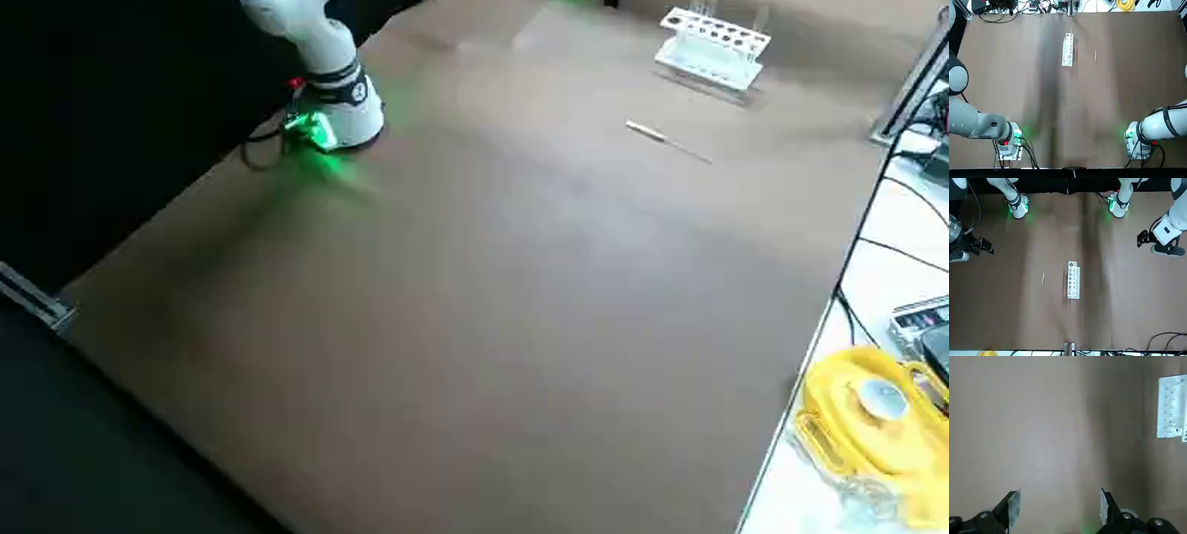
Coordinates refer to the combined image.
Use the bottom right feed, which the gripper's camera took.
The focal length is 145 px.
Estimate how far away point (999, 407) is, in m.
0.552
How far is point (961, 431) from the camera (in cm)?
57.5
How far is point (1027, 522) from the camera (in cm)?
67.2
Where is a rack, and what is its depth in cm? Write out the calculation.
Pixel: (1171, 406)
Endpoints: (1171, 376), (1171, 437)
Size in pixels = 437 - 376 = 61 px
Physical size ≈ 22.2 cm
Distance = focal length × physical size / size in pixels = 145 × 22.2 / 61 = 52.8 cm
